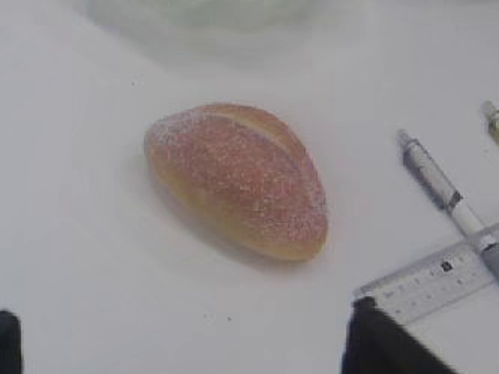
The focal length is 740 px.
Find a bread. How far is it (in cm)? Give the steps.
Location: (239, 175)
Opposite edges: (162, 118), (325, 234)
Size in pixels = sqrt((325 - 162)^2 + (234 - 118)^2) = 200 px
Real size: about 10.9 cm
Depth = focal length * real size / size in pixels = 740 * 10.9 / 200 = 40.3 cm
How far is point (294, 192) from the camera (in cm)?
37.5
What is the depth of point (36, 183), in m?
0.431
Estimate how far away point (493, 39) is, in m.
0.542
